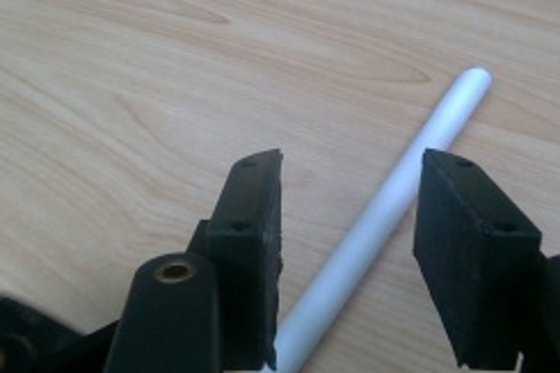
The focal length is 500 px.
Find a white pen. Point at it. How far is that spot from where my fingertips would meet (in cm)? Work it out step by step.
Where the fingertips would meet: at (340, 200), depth: about 11.2 cm
White pen: at (332, 284), depth: about 16.2 cm
Forward = object depth - fingertip depth = 16.2 - 11.2 = 5.0 cm
Right of the fingertips: about 0.1 cm
Down from the fingertips: about 3.0 cm
Total distance = sqrt(forward^2 + right^2 + down^2) = sqrt(5.0^2 + 0.1^2 + 3.0^2) = 5.8 cm
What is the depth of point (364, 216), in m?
0.17
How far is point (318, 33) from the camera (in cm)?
22.7
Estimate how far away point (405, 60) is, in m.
0.21
